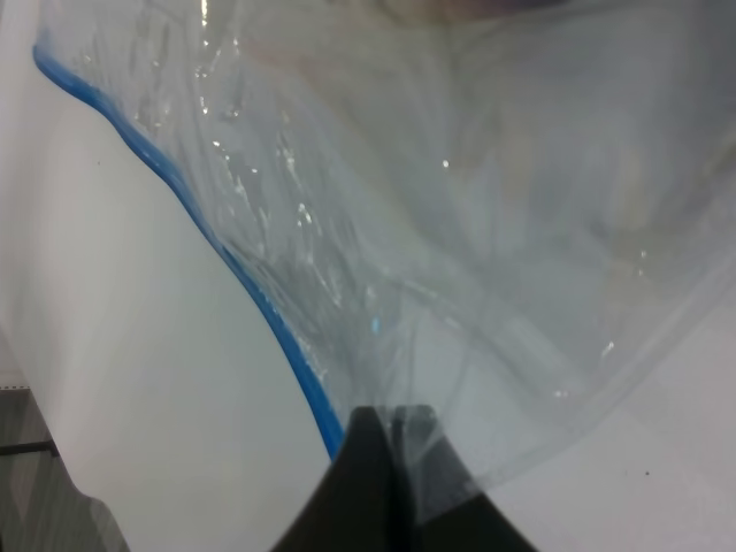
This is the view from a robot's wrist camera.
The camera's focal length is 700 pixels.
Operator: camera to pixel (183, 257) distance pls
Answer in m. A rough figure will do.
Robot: 0.34 m
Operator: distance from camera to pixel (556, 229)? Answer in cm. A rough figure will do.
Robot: 20 cm
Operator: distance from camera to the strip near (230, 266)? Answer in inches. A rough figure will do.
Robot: 12 in
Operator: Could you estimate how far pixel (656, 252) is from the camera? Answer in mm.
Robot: 176 mm
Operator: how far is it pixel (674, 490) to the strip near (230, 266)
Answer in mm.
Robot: 201 mm
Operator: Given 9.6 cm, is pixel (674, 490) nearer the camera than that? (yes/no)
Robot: No
